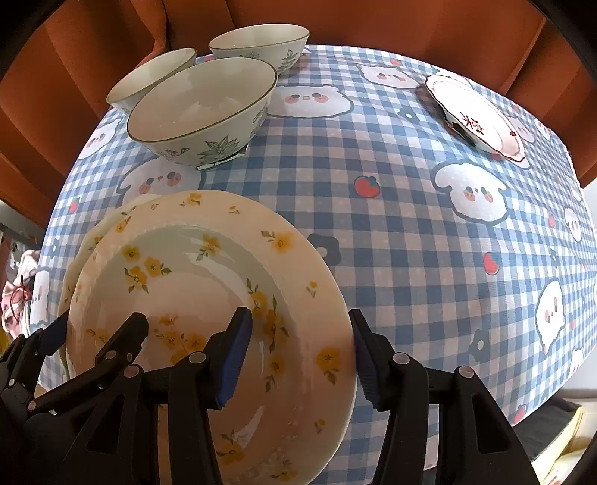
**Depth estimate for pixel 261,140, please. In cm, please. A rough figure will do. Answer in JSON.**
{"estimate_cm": 20}

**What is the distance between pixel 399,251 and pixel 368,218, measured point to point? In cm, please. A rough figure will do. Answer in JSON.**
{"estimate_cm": 4}

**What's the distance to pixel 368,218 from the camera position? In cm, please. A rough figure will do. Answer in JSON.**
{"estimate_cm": 17}

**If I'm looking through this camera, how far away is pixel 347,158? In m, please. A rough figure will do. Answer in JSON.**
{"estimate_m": 0.19}

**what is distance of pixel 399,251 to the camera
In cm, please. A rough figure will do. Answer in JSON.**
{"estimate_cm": 17}

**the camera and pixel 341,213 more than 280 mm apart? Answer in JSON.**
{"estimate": false}

